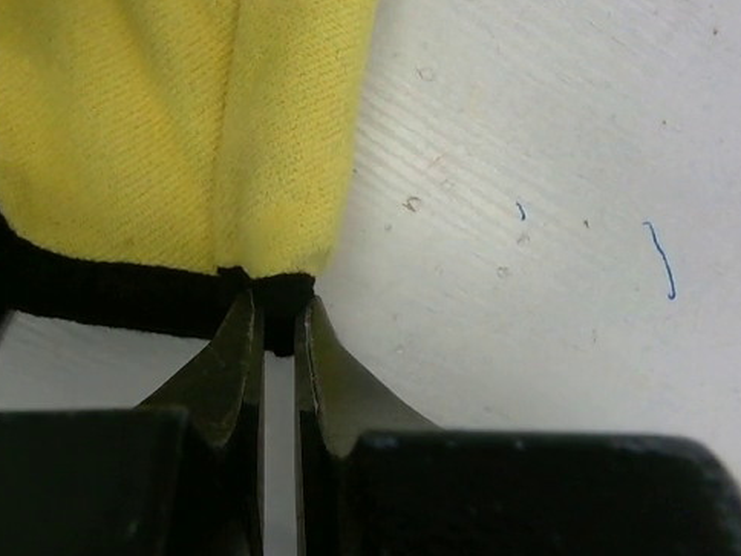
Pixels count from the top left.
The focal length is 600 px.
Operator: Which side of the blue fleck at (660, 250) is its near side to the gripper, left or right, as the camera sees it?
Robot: left
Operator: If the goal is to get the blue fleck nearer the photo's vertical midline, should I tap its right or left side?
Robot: right
